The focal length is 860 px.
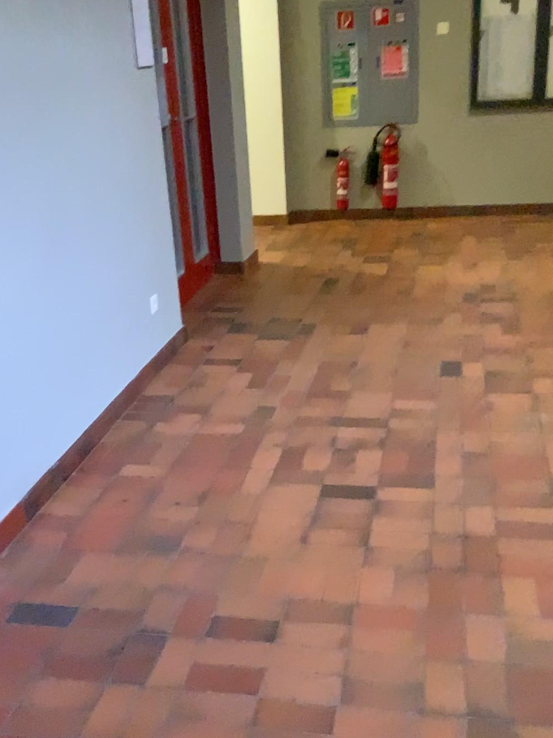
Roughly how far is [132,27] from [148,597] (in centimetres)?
262

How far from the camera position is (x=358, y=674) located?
2147 millimetres

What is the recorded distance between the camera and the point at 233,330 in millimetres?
4818

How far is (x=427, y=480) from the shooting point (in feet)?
10.1

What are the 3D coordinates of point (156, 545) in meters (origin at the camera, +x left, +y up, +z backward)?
(0.39, -0.57, -2.78)

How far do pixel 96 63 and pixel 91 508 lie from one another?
1.81 metres

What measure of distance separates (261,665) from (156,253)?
8.19 ft

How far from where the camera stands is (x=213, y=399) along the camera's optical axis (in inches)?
154

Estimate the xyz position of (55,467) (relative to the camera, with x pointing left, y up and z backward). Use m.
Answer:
(0.84, -0.38, -3.25)

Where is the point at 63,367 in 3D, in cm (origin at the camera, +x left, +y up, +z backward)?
(81, 1, -328)

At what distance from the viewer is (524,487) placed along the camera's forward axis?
9.82 ft

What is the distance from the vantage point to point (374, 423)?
3581 millimetres

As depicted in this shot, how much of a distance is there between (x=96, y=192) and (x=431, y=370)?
1.74 meters

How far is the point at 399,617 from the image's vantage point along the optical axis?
2.36 meters

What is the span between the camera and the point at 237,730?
1988mm

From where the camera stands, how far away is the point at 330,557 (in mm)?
2661

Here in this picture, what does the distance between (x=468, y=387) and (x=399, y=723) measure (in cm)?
214
